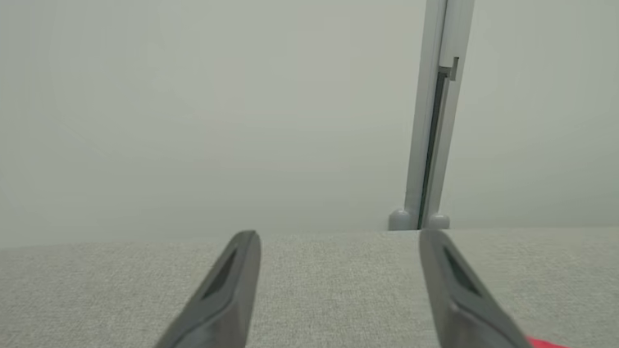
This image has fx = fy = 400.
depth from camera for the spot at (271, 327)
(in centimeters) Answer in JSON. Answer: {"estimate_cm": 26.3}
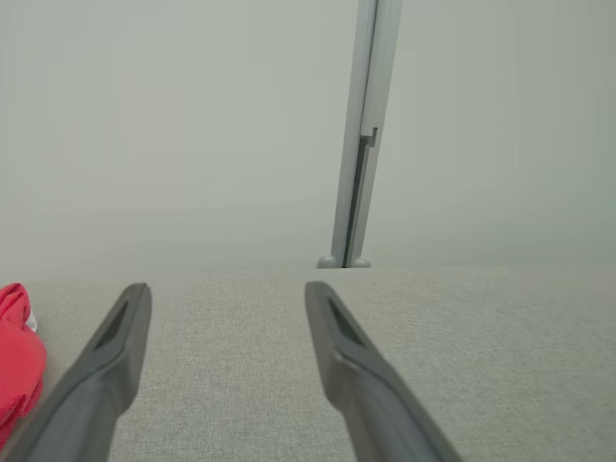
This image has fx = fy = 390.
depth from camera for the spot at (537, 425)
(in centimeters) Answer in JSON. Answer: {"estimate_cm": 28.6}
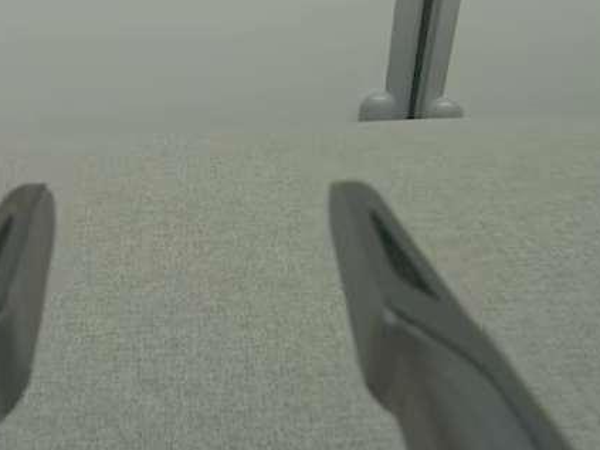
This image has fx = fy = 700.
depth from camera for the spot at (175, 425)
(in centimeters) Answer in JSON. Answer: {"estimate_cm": 24.3}
